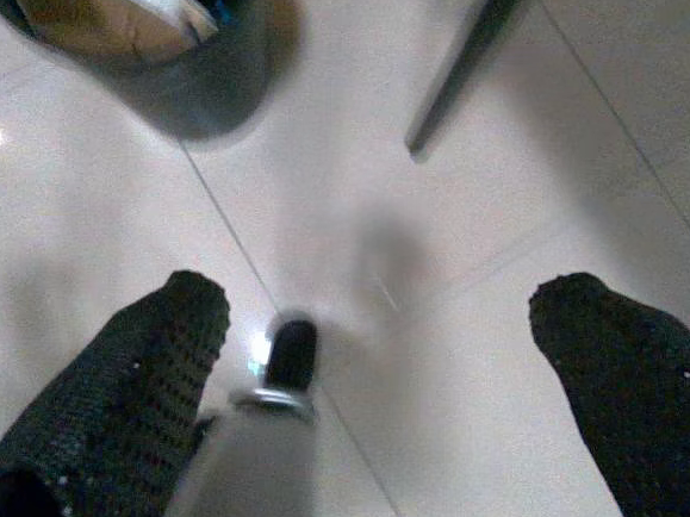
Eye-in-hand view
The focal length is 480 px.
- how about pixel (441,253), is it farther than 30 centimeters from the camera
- Yes
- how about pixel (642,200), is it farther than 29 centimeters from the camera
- Yes
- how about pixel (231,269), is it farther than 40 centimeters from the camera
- Yes
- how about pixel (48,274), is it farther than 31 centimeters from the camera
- Yes
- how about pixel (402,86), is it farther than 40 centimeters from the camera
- Yes
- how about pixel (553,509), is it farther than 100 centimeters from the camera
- No
